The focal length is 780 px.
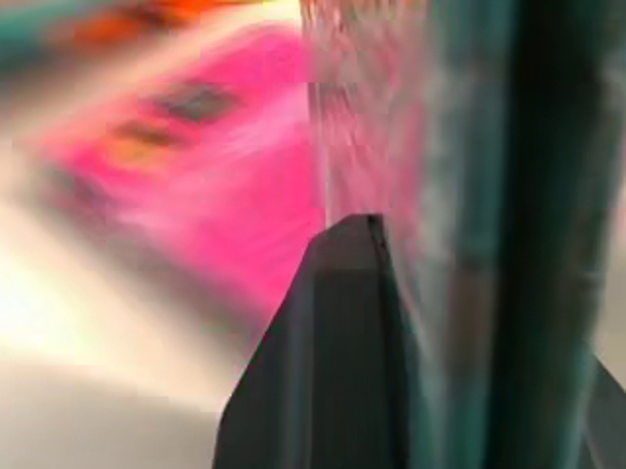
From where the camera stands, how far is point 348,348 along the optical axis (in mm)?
67

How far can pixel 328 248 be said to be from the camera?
0.261 feet

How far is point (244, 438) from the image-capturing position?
65mm

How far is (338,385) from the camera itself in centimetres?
6.5

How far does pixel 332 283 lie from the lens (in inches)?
2.89

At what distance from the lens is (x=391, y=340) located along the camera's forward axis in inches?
2.66

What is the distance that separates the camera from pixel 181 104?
367mm

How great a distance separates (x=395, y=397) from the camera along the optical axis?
0.065m

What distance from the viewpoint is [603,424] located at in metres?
0.068
